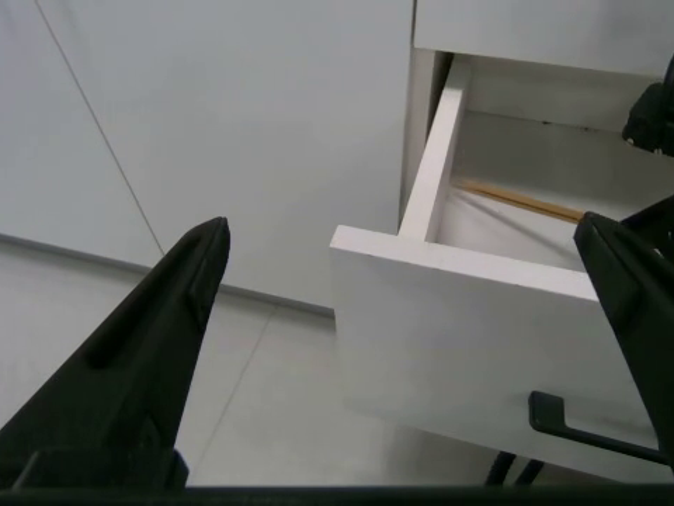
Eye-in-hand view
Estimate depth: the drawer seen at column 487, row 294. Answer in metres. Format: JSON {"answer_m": 0.228}
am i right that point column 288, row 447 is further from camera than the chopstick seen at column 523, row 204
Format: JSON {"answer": true}
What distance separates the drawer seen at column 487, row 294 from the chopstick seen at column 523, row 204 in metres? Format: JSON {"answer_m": 0.297}
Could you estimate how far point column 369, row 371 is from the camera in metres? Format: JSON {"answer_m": 0.330}
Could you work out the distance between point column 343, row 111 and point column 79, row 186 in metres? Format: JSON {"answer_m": 0.442}
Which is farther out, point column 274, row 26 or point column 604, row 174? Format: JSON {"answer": "point column 604, row 174"}
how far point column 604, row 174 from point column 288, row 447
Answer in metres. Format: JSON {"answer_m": 0.582}
